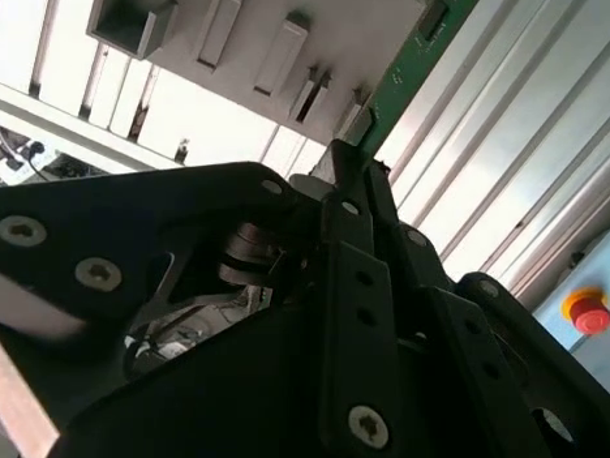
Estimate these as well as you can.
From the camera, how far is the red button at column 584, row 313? 404 mm
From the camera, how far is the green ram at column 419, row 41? 159 mm
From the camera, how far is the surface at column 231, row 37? 351 mm
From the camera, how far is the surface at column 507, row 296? 124 mm
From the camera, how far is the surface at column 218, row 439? 65 mm
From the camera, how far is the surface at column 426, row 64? 159 mm
